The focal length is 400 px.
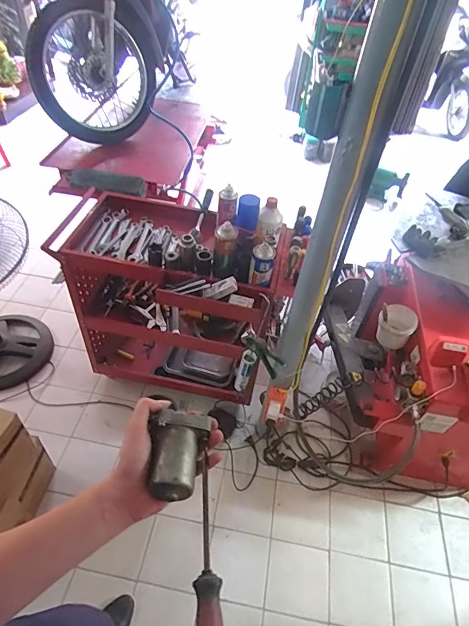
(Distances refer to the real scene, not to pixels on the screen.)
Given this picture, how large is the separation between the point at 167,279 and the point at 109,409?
0.668 m

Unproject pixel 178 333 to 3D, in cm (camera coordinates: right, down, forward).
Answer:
(-19.7, 7.3, 142.1)

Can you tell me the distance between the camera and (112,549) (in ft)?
4.096

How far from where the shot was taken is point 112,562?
1229 millimetres

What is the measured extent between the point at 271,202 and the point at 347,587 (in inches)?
47.12

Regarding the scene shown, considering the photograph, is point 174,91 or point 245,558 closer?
point 245,558

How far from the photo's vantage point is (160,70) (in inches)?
66.74

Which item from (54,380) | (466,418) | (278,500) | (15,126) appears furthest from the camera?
(15,126)

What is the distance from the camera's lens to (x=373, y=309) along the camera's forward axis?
1.588 metres

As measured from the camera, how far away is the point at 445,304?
4.739 ft

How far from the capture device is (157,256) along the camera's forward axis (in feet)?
3.906

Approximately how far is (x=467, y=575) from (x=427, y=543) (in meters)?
0.133

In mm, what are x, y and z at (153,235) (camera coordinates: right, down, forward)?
(-258, -246, 1290)

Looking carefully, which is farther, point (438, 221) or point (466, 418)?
point (438, 221)

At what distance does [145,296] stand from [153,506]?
3.585 feet

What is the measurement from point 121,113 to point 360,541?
190.6 cm

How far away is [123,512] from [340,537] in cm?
116.4

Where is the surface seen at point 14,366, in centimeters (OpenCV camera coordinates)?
(-84.0, 20.5, 154.7)

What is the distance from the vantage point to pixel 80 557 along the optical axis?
413 millimetres

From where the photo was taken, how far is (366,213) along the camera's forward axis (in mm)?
2566

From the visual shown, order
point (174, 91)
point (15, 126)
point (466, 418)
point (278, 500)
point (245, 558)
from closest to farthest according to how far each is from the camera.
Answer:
point (466, 418) → point (245, 558) → point (278, 500) → point (174, 91) → point (15, 126)

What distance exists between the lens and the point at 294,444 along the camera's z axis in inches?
61.13

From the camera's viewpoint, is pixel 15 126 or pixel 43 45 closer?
pixel 43 45
